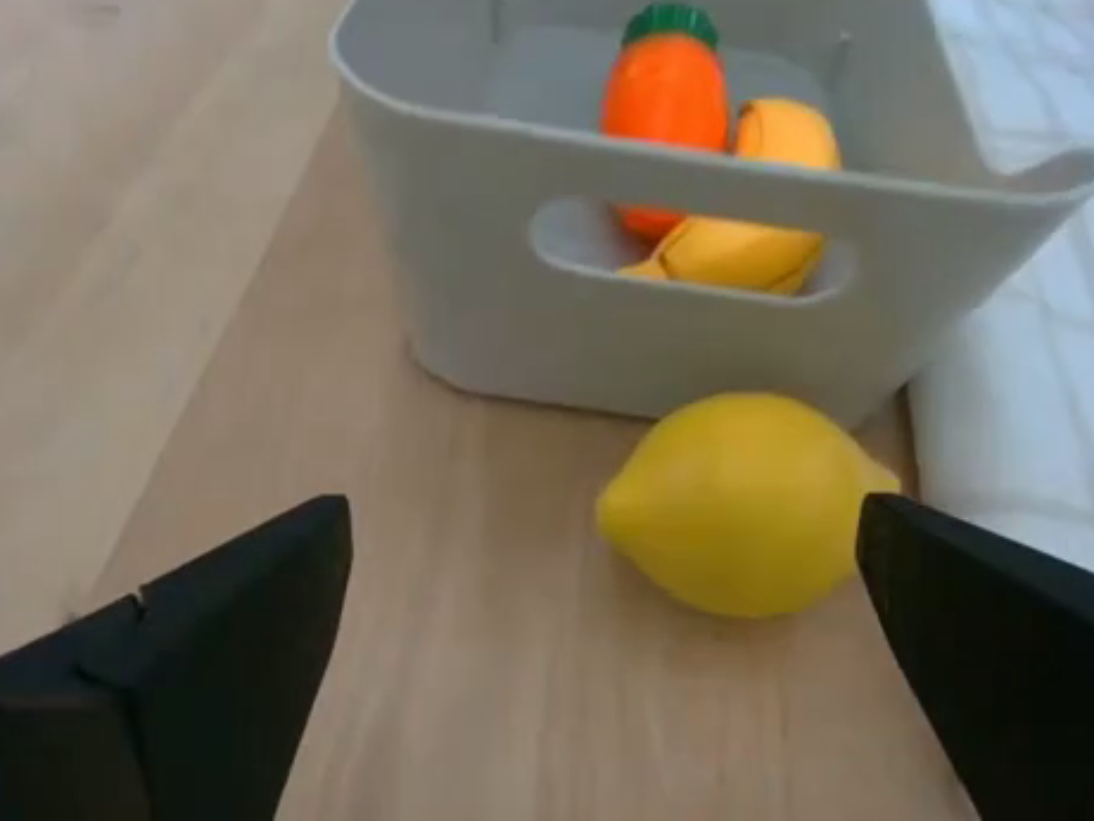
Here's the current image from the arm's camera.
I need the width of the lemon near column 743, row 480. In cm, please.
Around 4.3 cm.

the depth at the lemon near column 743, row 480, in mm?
Around 131 mm.

